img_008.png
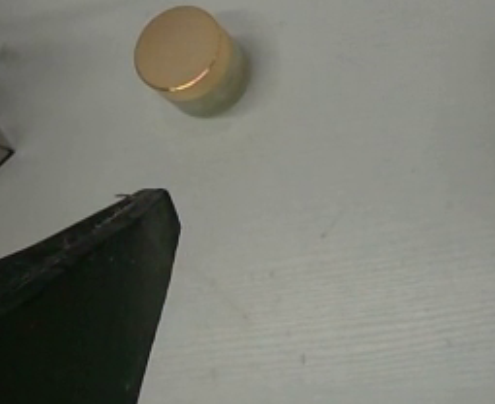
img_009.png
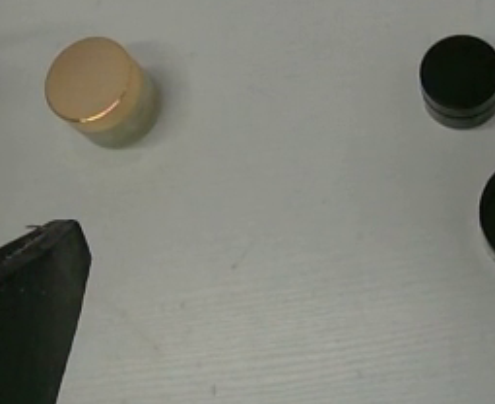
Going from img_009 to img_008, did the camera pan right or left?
left
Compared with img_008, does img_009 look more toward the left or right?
right
